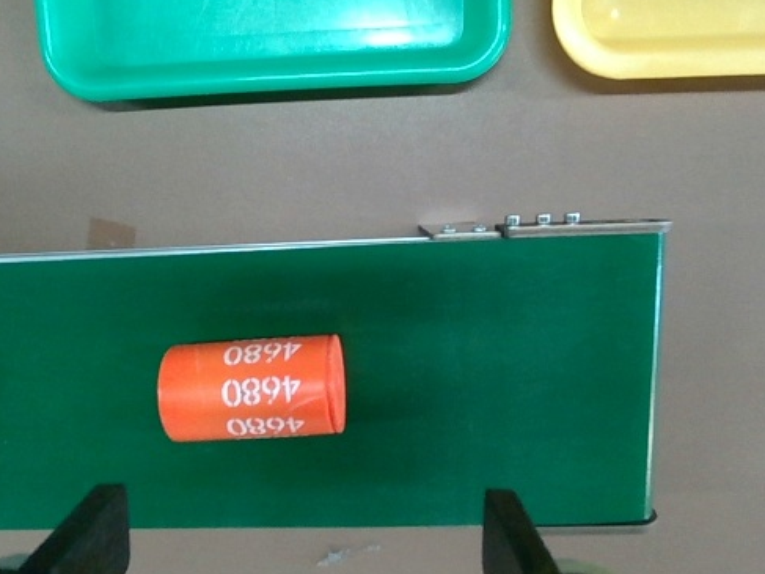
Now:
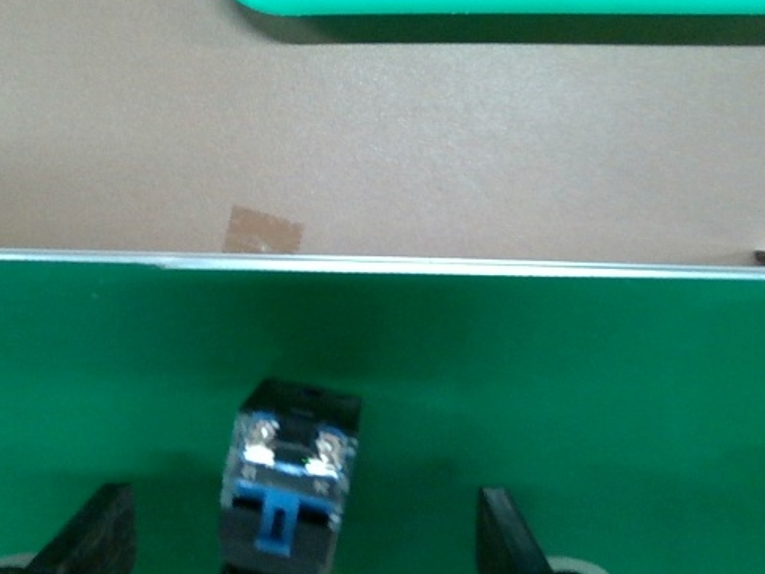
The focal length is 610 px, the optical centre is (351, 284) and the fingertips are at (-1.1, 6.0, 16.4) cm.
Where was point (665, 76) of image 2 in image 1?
[353, 119]
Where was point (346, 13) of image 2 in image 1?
[141, 97]
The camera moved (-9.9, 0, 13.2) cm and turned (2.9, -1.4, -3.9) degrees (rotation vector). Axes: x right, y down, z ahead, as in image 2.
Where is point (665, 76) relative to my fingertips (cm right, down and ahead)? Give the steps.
Match in image 1: (353, 119)
Lens distortion: small
Without the rotation = (353, 119) rotated by (-2.9, 1.4, 3.9) degrees = (378, 153)
Parallax in x = 378 − 665 = -287 px
Pixels from centre = 378 − 351 = 27 px
Depth = (focal length × move right − pixels from centre × move ahead) / parallax = (610 × (-9.9) − 27 × 13.2) / (-287) = (-6039 − 356.4) / (-287) = -6395.4 / (-287) = 22.3 cm
Right of the camera ≈ 11.6 cm
Down from the camera ≈ -7.7 cm
Offset = (right, down, depth) − fingertips = (11.6, -7.7, 22.3) − (-1.1, 6.0, 16.4) = (12.7, -13.7, 5.9) cm
If I closed now, would that point be between the fingertips? no
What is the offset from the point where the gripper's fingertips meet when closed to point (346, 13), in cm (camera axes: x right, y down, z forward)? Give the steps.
Match in image 1: (141, 97)
Lens distortion: small
Without the rotation = (141, 97) rotated by (-2.9, 1.4, 3.9) degrees = (172, 119)
Parallax in x = 172 − 346 = -174 px
Pixels from centre = 172 − 351 = -179 px
Depth = (focal length × move right − pixels from centre × move ahead) / parallax = (610 × (-9.9) − (-179) × 13.2) / (-174) = (-6039 − (-2362.8)) / (-174) = -3676.2 / (-174) = 21.1 cm
Right of the camera = (x − centre x) × depth / focal length = (346 − 351) × 21.1 / 610 = -0.2 cm
Down from the camera = (y − centre y) × depth / focal length = (13 − 284) × 21.1 / 610 = -9.4 cm
Offset = (right, down, depth) − fingertips = (-0.2, -9.4, 21.1) − (-1.1, 6.0, 16.4) = (0.9, -15.4, 4.7) cm
If I closed now, would that point be between the fingertips? no
